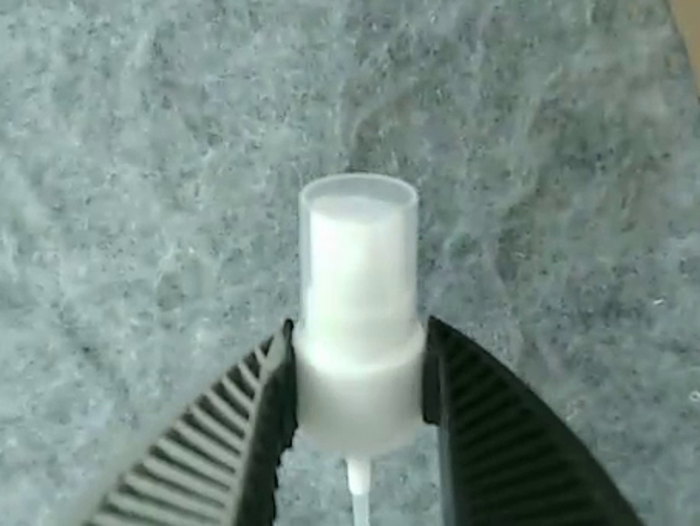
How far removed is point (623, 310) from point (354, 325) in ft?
0.241

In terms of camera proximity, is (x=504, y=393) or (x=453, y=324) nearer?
(x=504, y=393)

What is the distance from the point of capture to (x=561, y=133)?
0.154 metres

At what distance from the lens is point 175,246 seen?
0.157 m

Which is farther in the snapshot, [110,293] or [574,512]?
[110,293]

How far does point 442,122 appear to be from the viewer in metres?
0.154

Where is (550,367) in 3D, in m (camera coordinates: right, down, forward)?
(0.046, 0.024, 0.160)

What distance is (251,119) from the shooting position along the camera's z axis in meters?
0.155

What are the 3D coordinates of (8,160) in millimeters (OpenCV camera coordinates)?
(-74, -22, 157)

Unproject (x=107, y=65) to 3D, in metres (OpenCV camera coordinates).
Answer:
(-0.053, -0.043, 0.155)

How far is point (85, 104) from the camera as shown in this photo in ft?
0.510

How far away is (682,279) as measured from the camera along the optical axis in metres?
0.157

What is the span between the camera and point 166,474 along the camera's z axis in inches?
3.67

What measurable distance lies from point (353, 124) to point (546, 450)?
86 millimetres

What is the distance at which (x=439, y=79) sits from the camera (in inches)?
6.04

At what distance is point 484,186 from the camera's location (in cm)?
15.5

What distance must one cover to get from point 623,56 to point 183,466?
0.411ft

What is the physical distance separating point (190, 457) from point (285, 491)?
0.240 ft

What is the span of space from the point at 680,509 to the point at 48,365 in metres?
0.150

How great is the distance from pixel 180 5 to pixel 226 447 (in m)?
0.101
